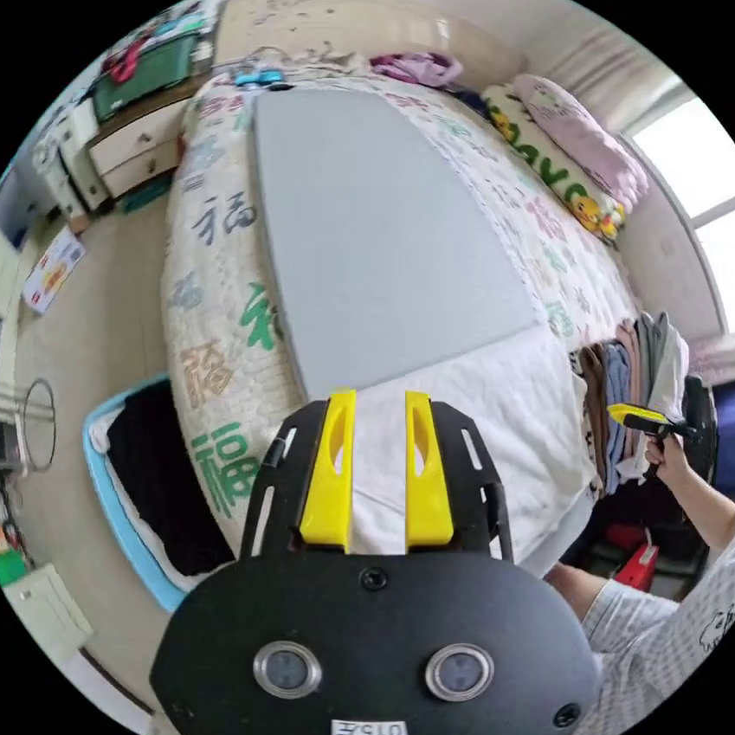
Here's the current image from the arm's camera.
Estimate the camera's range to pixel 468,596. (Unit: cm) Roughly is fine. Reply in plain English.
Its depth is about 3 cm.
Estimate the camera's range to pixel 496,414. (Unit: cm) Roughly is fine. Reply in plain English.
Its depth is about 30 cm.
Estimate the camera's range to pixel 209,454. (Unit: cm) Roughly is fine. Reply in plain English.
Its depth is about 24 cm.
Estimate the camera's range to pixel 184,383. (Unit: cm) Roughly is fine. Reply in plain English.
Its depth is about 26 cm.
